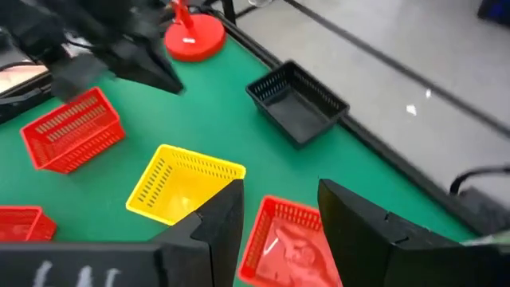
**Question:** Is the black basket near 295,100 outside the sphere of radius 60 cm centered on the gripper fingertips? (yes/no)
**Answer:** No.

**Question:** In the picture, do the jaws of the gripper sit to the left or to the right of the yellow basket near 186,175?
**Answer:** Right.

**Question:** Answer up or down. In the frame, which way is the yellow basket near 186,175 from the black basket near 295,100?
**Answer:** Down.

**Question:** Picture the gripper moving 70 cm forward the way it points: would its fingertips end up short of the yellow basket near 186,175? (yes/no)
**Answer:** No.

